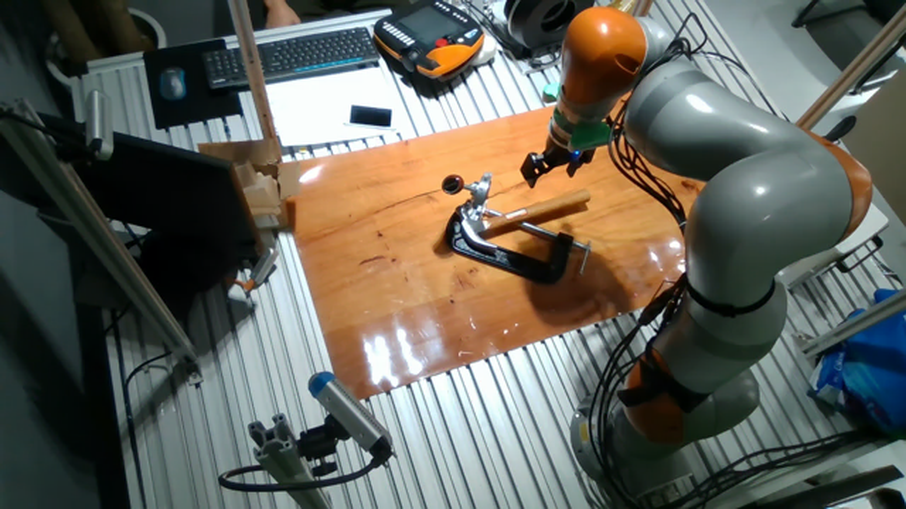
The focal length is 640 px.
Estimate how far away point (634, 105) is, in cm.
88.5
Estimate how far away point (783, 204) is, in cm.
69.6
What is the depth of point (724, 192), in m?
0.723
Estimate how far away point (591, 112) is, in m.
1.074
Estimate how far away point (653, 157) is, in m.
0.879
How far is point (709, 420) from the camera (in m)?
0.950
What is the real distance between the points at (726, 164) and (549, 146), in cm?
43.7
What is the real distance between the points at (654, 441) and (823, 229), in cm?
42.2
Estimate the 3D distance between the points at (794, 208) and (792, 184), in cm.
2.8
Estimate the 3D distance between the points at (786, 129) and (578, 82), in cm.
33.2
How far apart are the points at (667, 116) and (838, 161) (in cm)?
20.7
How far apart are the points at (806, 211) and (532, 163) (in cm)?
60.3
